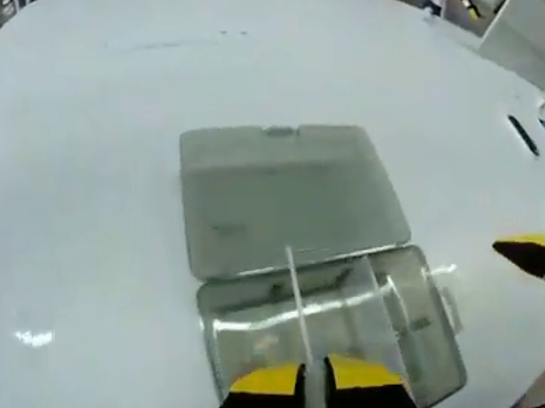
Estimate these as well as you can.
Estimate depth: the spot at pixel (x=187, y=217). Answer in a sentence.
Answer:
Looking through the camera, the spot at pixel (x=187, y=217) is about 188mm away.
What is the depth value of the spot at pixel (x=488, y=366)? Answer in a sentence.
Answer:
The camera is separated from the spot at pixel (x=488, y=366) by 192mm.
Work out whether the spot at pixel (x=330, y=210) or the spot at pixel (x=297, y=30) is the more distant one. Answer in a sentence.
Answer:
Between the spot at pixel (x=297, y=30) and the spot at pixel (x=330, y=210), the one that lies farther from the camera is the spot at pixel (x=297, y=30).
